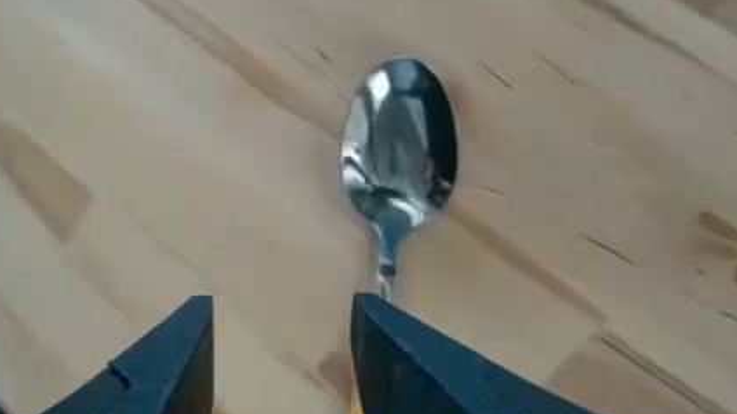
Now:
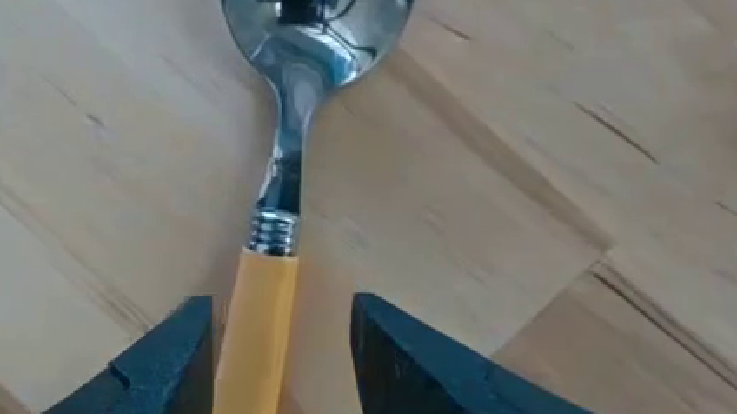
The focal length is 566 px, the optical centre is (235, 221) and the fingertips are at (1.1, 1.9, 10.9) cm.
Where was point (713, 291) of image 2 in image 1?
[687, 349]
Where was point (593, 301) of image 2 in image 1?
[600, 356]
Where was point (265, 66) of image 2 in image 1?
[370, 215]
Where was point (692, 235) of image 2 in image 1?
[666, 312]
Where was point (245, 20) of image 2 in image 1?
[356, 188]
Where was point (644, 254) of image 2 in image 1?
[633, 325]
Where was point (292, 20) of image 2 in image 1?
[383, 186]
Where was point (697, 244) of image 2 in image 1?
[671, 318]
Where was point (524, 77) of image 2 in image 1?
[539, 216]
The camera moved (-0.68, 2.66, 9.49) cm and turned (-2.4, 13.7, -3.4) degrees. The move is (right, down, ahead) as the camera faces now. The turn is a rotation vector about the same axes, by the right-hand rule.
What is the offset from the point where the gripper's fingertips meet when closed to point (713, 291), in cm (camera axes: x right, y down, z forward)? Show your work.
Same point in image 1: (687, 349)
Lens distortion: small
Without the rotation = (687, 349) rotated by (2.4, -13.7, 3.4) degrees = (489, 328)
Disparity in x = 489 - 713 = -224 px
Pixels from centre = 489 - 235 = 254 px
Depth = (focal length * move right - pixels from centre * move ahead) / disparity = (566 * (-0.68) - 254 * 9.49) / (-224) = (-384.88 - 2410.46) / (-224) = -2795.34 / (-224) = 12.5 cm
Right of the camera: about 10.7 cm
Down from the camera: about 1.6 cm
From the fingertips = (right, down, depth) - fingertips = (10.7, 1.6, 12.5) - (1.1, 1.9, 10.9) = (9.6, -0.3, 1.6) cm
Between the fingers? no
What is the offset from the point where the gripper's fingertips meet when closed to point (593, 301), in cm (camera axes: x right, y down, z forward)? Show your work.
Same point in image 1: (600, 356)
Lens distortion: small
Without the rotation = (600, 356) rotated by (2.4, -13.7, 3.4) degrees = (422, 333)
Disparity in x = 422 - 593 = -171 px
Pixels from centre = 422 - 235 = 187 px
Depth = (focal length * move right - pixels from centre * move ahead) / disparity = (566 * (-0.68) - 187 * 9.49) / (-171) = (-384.88 - 1774.63) / (-171) = -2159.51 / (-171) = 12.6 cm
Right of the camera = (x - centre x) * depth / focal length = (593 - 235) * 12.6 / 566 = 8.0 cm
Down from the camera = (y - centre y) * depth / focal length = (301 - 221) * 12.6 / 566 = 1.8 cm
From the fingertips = (right, down, depth) - fingertips = (8.0, 1.8, 12.6) - (1.1, 1.9, 10.9) = (6.9, -0.1, 1.7) cm
Between the fingers? no
